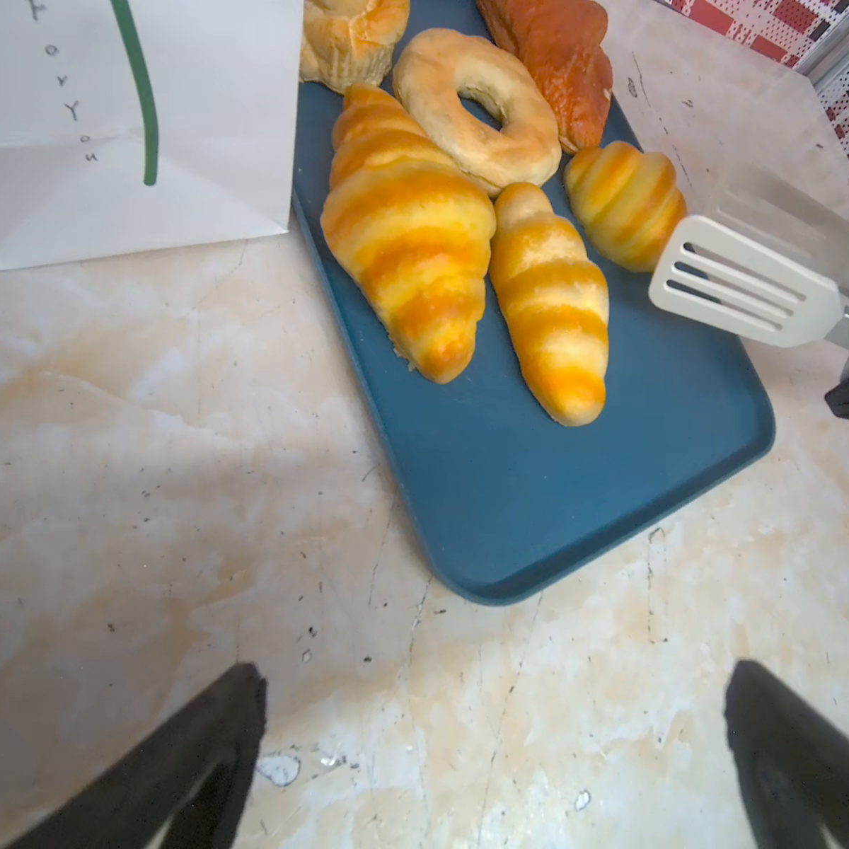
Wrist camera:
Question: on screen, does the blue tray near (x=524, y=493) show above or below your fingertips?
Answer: above

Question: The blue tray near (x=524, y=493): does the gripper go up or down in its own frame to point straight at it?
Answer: down

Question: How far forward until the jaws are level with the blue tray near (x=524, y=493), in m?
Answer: roughly 0.135 m

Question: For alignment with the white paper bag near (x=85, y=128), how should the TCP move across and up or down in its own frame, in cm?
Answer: left: 12.2 cm / up: 9.7 cm

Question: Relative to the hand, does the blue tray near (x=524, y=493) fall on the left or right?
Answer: right

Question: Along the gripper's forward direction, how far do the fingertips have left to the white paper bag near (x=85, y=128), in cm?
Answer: roughly 10.6 cm

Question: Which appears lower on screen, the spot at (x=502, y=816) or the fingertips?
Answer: the spot at (x=502, y=816)

